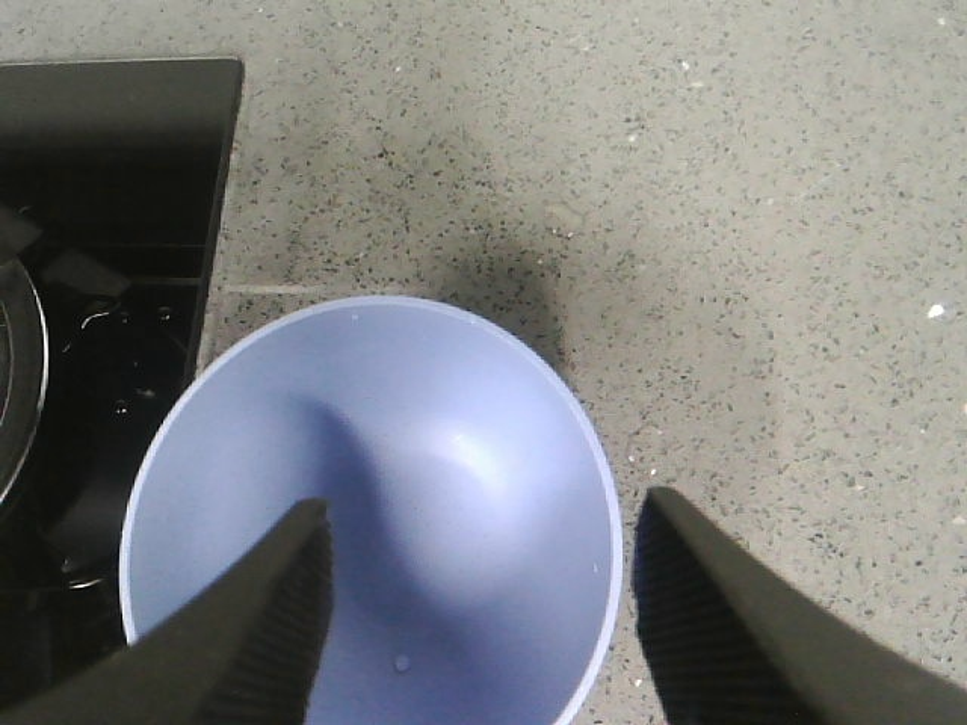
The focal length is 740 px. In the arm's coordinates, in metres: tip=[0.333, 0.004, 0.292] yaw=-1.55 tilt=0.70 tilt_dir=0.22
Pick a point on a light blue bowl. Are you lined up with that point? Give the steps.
Light blue bowl: pixel (451, 453)
Spot straight below the gripper: (558, 569)
Gap right in the picture: about -0.040 m
Gap up in the picture: about 0.044 m
Picture right, in the arm's axes = (cos(yaw), sin(yaw)) = (cos(-1.55), sin(-1.55)) = (0.021, -1.000)
Picture up, in the arm's axes = (-sin(yaw), cos(yaw)) = (1.000, 0.021)
Move = gap right * picture right + gap up * picture up = -0.040 * (0.021, -1.000) + 0.044 * (1.000, 0.021) = (0.043, 0.041) m
Goal = tip + move = (0.333, 0.004) + (0.043, 0.041) = (0.376, 0.045) m
Distance to move = sqrt(0.043^2 + 0.041^2) = 0.059 m
Lined up (within 0.02 m)? 0.059 >= 0.02, so no
